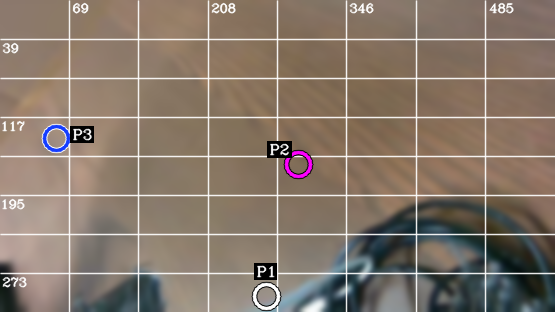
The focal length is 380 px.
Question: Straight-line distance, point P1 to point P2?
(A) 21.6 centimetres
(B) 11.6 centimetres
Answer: B

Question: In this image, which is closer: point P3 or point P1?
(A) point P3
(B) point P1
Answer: B

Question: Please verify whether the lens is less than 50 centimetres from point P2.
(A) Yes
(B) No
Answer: A

